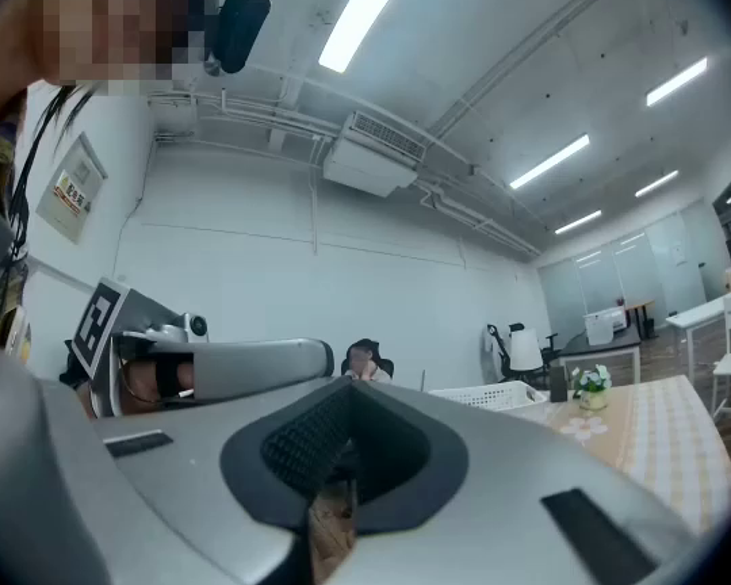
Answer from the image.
[request] What's the distance to pixel 404,267 from the camera position? (Unit: m) A rough figure will do. Digits only.
[reply] 2.5
[request] Which has more distance from the camera: pixel 257,150 or pixel 479,336?
[reply] pixel 479,336
[request] Please give distance of pixel 425,344 from pixel 479,336. (Unit: m) A rough figure will do. Digits only.
[reply] 1.2
[request] depth check: pixel 425,344 vs pixel 207,272, which is farther
[reply] pixel 425,344
[request] If you measured straight from pixel 466,360 to pixel 207,272 with a ruler, what would you get? (Unit: m) A rough figure will do. Digits only.
[reply] 3.2
[request] Estimate depth: pixel 466,360. (Unit: m) A rough figure will do. Digits only.
[reply] 2.7
[request] Estimate how far pixel 257,150 lies from pixel 404,267 in the physical scene. (Unit: m) A rough figure will do. Digits only.
[reply] 2.2
[request] How far is pixel 509,387 from where the picture was taken? (Unit: m) A rough figure will do. Digits only.
[reply] 0.7
